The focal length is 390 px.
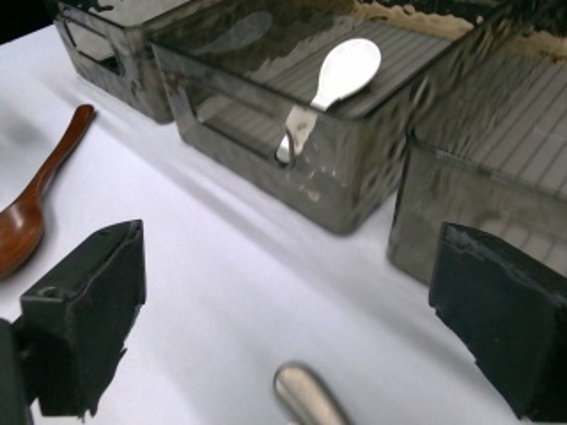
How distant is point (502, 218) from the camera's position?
13.8 centimetres

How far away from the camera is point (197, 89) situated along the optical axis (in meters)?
0.220

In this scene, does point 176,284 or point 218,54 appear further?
point 218,54

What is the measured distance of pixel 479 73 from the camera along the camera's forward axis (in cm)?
21.5

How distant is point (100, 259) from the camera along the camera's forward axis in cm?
7.1

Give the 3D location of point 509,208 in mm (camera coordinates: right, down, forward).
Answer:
(74, -1, 133)

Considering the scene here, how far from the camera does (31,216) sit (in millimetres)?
219

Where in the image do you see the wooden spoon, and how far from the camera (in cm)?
(20,220), 21.6 cm

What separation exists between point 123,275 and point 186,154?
20.0 cm

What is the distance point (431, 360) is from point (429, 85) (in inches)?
4.87

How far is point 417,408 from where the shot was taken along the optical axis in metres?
0.152

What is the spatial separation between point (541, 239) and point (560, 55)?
25.6cm

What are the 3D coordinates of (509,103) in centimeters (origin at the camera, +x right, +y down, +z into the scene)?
(15.4, -7.5, 27.8)

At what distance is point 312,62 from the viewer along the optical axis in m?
0.342

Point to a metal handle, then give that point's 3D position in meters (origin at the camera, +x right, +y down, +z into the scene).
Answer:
[307,395], at (0.009, 0.072, 0.153)

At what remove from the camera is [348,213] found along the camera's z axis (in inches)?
7.77

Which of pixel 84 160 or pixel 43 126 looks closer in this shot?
pixel 84 160

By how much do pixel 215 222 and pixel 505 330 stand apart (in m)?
0.169

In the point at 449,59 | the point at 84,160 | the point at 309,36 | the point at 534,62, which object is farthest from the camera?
the point at 309,36
